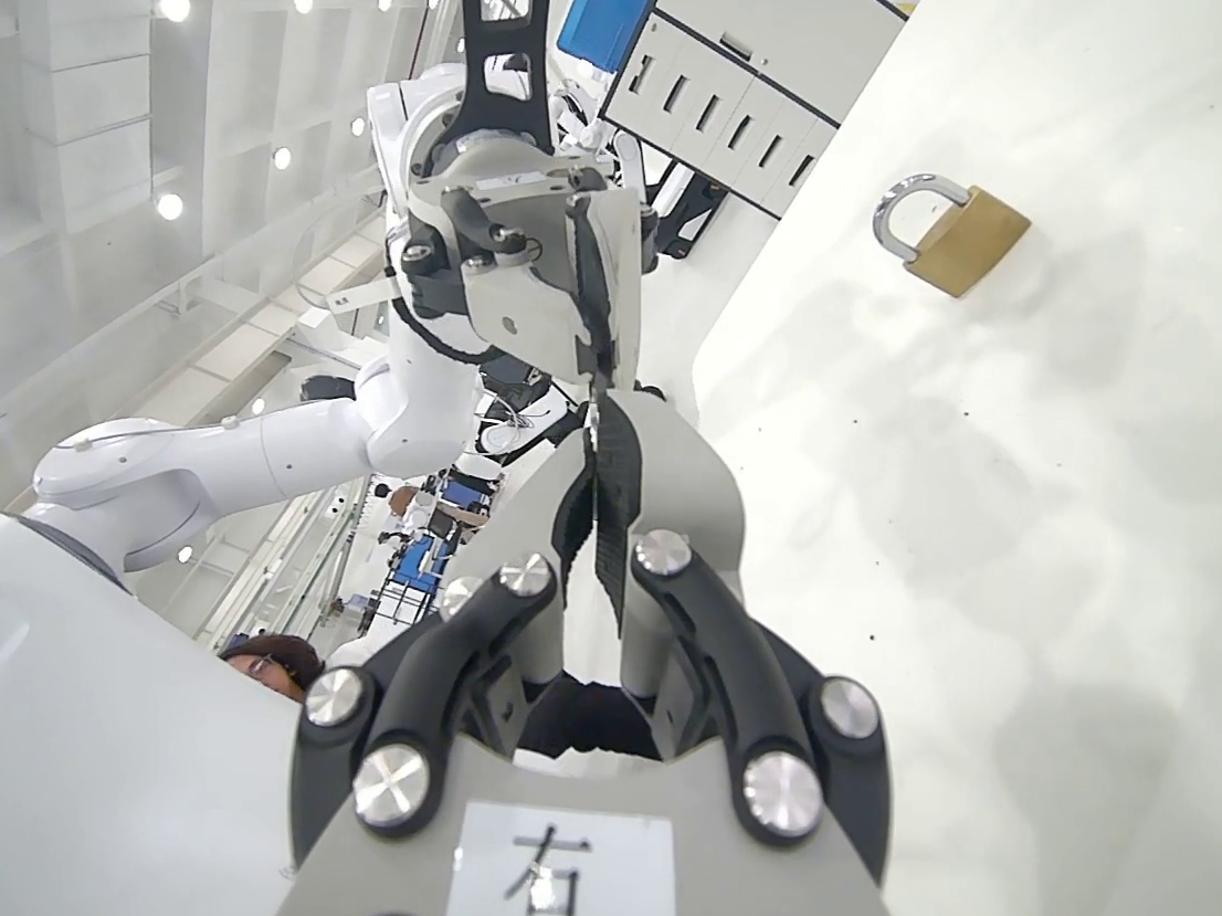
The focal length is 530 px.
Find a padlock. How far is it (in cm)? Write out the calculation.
Position in the image: (980, 230)
Edges: (886, 193), (997, 262)
Size in pixels = sqrt((997 - 886)^2 + (262 - 193)^2) = 131 px
True size ≈ 6.1 cm
Distance from the camera = focal length * true size / size in pixels = 530 * 6.1 / 131 = 24.7 cm
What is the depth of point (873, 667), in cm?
21.7
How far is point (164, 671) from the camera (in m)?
0.355
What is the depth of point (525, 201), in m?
0.174
